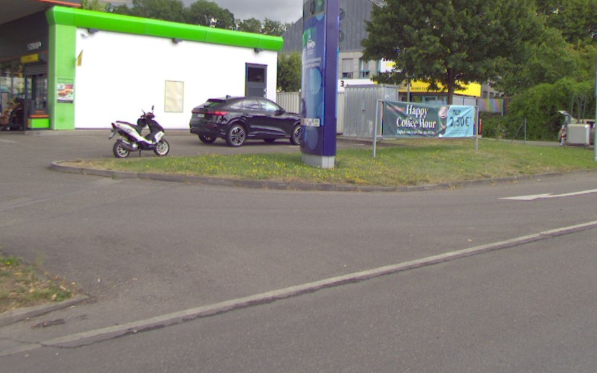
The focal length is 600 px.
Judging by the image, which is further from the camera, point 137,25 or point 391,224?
point 137,25

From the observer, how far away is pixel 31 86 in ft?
72.9

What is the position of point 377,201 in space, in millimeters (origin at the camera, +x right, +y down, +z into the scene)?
(1429, 247, 11145)

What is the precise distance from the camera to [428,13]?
79.5 feet

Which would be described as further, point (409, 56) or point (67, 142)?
point (409, 56)

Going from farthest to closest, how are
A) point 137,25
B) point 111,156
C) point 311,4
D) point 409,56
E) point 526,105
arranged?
point 526,105 > point 409,56 > point 137,25 > point 311,4 > point 111,156

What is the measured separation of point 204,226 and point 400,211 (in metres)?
3.66

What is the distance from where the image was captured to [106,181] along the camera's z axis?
37.0ft

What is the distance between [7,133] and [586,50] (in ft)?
169

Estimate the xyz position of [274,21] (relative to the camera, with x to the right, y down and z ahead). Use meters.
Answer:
(-2.84, -18.86, 70.41)

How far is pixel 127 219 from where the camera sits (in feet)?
26.7

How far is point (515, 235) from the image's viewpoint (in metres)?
8.72

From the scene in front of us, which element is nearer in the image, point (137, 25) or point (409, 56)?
point (137, 25)

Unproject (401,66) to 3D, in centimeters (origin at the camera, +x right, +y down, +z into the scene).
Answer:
(425, -483, 2504)

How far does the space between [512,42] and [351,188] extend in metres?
14.7

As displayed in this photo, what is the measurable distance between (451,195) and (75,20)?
14.6 meters

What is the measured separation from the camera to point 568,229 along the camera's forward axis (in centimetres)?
949

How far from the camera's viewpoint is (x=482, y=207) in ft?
36.6

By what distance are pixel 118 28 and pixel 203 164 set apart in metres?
11.3

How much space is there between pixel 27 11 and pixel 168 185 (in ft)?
50.2

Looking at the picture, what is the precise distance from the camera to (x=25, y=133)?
20.0 m

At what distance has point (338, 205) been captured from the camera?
1032 centimetres

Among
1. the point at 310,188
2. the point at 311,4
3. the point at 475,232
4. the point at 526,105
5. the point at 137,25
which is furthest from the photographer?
the point at 526,105
